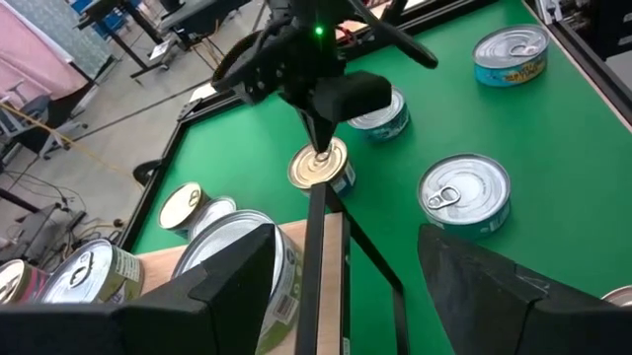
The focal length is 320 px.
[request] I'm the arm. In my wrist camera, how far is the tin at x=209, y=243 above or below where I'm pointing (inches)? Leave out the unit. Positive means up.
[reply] -2.1
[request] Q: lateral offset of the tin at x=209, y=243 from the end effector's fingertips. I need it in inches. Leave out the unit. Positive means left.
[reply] 3.2
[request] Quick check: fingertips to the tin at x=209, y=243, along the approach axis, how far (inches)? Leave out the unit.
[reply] 3.4
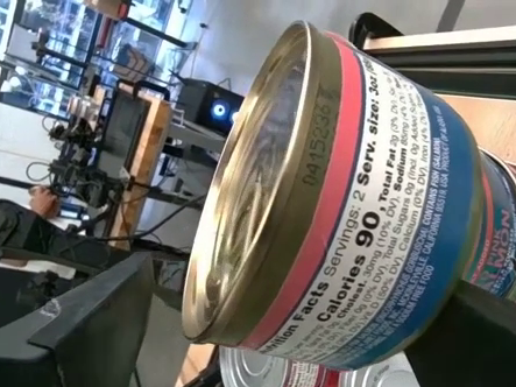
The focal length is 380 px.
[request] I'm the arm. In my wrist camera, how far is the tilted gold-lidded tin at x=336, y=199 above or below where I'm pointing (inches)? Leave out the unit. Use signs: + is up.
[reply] 1.3
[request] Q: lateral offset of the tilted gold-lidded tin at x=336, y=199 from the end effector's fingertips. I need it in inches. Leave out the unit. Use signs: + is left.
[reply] -0.3
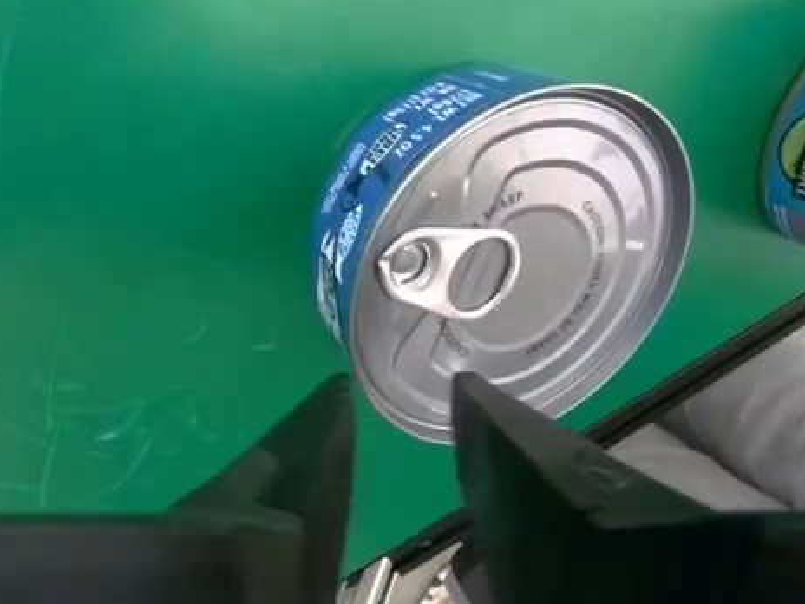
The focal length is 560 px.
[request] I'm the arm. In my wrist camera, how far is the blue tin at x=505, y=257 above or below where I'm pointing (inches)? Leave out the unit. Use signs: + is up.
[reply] 0.9
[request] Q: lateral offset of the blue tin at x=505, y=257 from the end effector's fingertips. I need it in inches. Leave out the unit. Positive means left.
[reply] -0.8
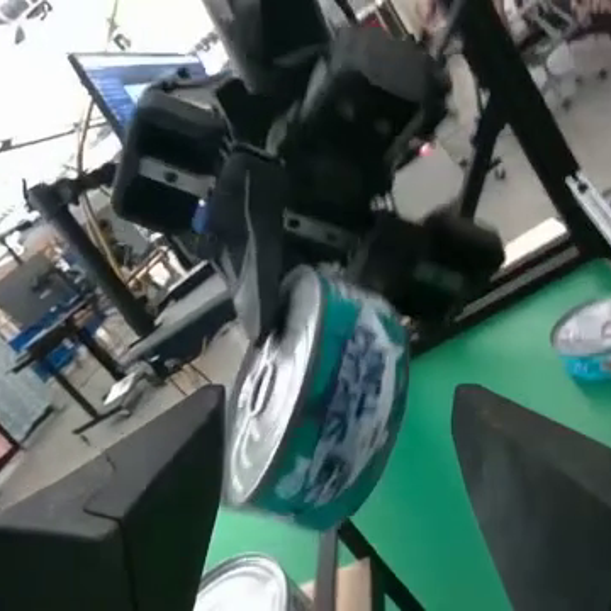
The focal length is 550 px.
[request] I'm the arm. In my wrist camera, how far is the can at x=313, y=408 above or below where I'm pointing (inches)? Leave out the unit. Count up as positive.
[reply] -0.9
